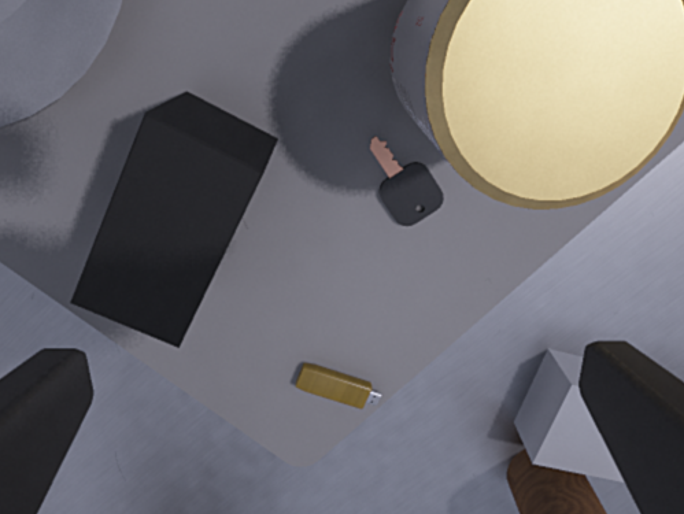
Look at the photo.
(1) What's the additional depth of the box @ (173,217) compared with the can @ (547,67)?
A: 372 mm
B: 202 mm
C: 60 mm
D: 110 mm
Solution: C
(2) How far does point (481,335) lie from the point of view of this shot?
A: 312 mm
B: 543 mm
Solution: A
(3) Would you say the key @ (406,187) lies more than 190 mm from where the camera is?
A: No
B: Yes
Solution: B
